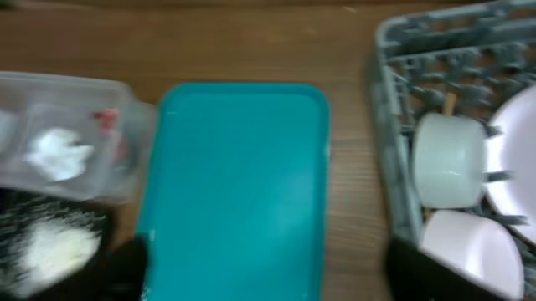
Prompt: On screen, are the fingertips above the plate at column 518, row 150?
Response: No.

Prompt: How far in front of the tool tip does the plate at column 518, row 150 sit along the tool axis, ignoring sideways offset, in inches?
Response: Something like 9 in.

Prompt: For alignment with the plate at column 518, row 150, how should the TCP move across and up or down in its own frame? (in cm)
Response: The gripper should go 32 cm right and 7 cm down.

